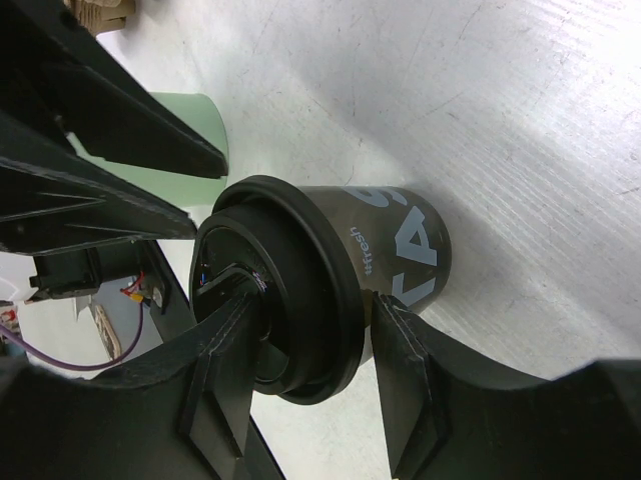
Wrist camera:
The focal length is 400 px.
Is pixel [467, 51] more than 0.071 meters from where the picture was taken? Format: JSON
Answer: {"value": true}
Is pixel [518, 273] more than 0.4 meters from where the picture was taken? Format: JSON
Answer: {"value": false}
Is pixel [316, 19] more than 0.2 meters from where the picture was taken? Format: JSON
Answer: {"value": true}
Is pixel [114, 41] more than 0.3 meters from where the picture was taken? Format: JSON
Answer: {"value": true}
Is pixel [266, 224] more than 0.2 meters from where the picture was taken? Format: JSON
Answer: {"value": false}
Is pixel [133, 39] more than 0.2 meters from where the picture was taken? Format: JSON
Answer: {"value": true}
